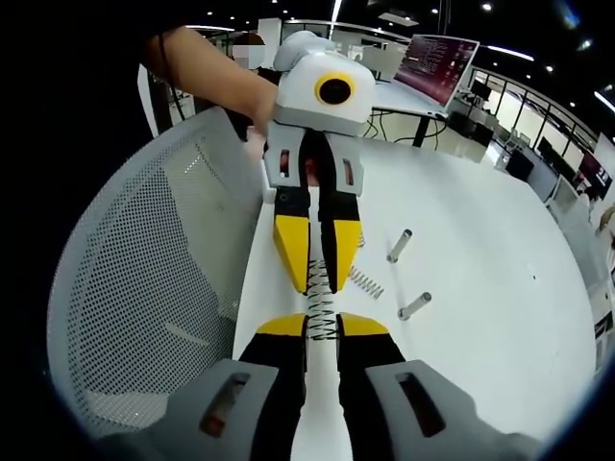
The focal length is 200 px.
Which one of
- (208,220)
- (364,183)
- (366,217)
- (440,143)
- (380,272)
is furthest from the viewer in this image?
(440,143)

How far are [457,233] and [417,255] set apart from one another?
0.123 meters

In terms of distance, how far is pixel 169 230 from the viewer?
0.177m

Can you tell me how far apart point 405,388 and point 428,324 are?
0.209 meters

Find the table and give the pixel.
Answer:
(500, 240)

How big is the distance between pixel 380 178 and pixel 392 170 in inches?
2.27

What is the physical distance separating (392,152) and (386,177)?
0.480 ft

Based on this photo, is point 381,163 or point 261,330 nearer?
point 261,330

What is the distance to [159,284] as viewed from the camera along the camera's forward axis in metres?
0.153

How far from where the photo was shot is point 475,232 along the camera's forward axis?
32.2cm

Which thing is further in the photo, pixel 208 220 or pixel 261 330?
pixel 208 220

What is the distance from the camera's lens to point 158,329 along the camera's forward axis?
13.7cm

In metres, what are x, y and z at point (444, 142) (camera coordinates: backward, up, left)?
(-2.925, 1.524, -2.320)

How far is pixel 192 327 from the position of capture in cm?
17.3

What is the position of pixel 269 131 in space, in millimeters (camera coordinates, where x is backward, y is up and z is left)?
(-148, 77, 37)

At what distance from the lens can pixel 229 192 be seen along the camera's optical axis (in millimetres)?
271

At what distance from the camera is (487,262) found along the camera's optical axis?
273 millimetres

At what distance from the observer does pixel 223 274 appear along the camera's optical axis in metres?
0.237
